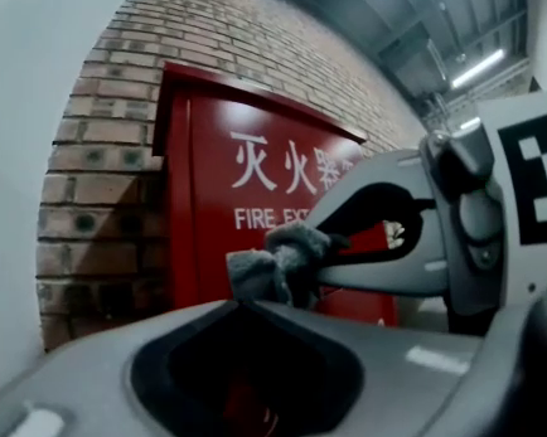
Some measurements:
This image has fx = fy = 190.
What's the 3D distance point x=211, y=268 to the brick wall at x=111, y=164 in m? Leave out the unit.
0.291
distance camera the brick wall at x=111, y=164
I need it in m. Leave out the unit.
0.247
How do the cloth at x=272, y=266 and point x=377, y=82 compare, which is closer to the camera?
cloth at x=272, y=266
